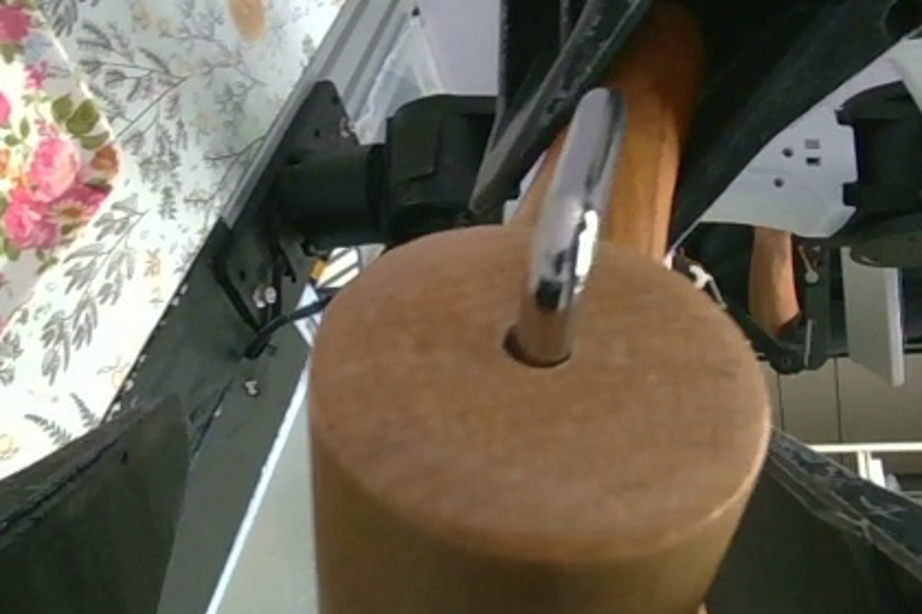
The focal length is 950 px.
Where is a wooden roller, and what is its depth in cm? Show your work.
Pixel: (527, 490)
Edges: (310, 430), (766, 407)
Size in pixels = sqrt((766 - 310)^2 + (430 - 407)^2) = 457 px
Real size: about 3.9 cm
Depth = focal length * real size / size in pixels = 950 * 3.9 / 457 = 8.1 cm
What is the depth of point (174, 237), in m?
0.50
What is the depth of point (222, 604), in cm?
50.4
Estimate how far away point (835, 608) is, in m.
0.09
